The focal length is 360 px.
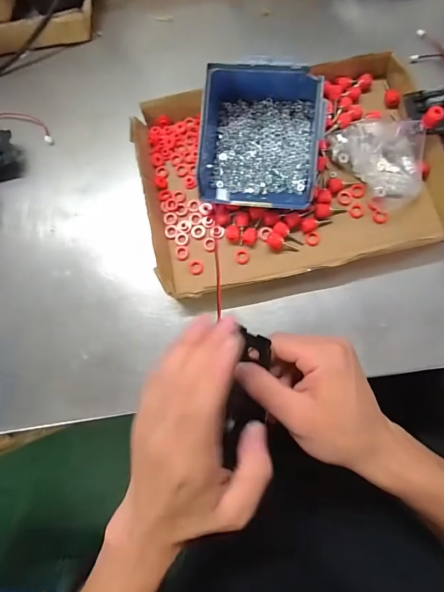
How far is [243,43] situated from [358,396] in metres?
0.50

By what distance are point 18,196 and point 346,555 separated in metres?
0.52

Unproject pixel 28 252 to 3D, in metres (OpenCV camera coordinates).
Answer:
(-0.228, -0.054, 0.433)

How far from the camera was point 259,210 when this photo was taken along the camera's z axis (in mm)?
389

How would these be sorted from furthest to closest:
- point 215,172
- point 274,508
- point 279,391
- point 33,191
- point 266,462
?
point 33,191 → point 215,172 → point 274,508 → point 279,391 → point 266,462

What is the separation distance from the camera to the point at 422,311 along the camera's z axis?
36.6cm

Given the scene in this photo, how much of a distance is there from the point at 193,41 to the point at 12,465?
4.191ft

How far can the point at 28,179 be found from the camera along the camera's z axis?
456 millimetres

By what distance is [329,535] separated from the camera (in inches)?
13.06

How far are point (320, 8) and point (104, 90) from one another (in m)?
0.33

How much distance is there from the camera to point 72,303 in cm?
41.7

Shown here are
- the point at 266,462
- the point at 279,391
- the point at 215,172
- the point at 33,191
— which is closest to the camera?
the point at 266,462

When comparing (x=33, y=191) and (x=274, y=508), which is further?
(x=33, y=191)

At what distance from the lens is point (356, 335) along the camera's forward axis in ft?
1.22

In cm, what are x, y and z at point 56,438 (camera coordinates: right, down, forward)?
(-50.5, 42.9, 117.8)

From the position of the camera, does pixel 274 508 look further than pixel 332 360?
Yes

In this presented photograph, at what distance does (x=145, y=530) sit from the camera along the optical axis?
25.8cm

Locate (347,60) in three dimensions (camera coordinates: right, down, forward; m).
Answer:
(0.143, -0.269, 0.375)

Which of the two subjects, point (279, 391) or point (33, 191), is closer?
point (279, 391)

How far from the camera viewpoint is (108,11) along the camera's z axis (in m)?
0.46

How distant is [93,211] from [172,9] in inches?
12.35

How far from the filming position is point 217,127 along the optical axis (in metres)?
0.40

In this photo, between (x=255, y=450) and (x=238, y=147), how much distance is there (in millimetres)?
313
